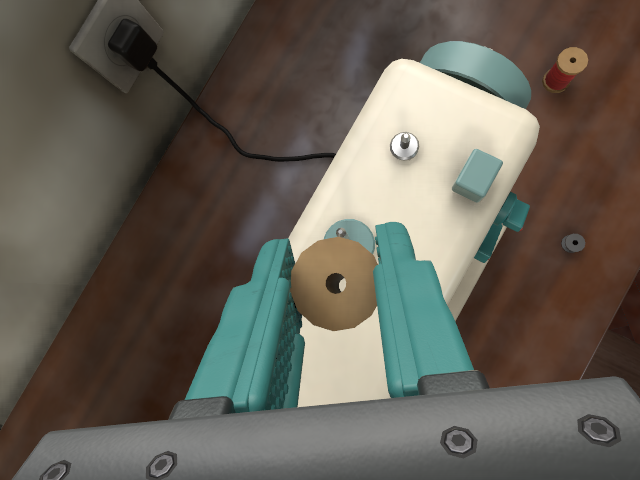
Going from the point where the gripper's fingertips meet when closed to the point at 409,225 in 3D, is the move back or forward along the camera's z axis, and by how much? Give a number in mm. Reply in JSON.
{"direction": "forward", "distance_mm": 96}

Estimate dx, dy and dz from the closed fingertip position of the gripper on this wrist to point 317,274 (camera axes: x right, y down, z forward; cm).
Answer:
(-0.8, 0.3, -1.7)

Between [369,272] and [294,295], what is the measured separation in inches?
1.02

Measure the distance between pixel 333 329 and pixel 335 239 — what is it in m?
0.029

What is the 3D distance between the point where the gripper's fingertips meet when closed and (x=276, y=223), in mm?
375

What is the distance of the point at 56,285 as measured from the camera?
1.728ft

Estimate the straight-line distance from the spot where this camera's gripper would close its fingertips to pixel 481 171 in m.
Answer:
0.122

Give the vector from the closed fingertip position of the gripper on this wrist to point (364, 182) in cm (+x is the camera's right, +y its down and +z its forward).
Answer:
(2.1, -4.5, 10.3)

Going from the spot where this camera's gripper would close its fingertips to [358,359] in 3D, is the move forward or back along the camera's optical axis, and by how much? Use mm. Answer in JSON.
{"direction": "forward", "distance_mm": 90}

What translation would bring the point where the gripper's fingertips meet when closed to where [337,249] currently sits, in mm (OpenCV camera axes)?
(-1, -6, -17)

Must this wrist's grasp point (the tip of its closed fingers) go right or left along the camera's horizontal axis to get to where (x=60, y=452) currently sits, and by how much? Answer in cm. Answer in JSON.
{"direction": "left", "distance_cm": 4.9}

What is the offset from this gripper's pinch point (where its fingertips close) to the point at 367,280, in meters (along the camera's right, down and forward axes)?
(0.009, 0.004, -0.019)

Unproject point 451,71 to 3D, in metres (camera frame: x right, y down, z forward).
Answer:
(0.086, -0.110, 0.269)

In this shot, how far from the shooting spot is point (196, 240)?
53.4cm

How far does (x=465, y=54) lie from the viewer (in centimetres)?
26.8

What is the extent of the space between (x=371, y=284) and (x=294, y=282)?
0.026m

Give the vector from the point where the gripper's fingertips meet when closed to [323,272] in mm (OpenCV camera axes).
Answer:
(-6, 2, -17)

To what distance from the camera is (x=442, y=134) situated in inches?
9.96

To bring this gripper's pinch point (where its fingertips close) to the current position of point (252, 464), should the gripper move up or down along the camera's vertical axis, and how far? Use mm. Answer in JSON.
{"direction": "down", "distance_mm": 23}

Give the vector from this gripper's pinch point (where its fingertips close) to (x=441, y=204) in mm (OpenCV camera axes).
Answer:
(67, -30, 94)
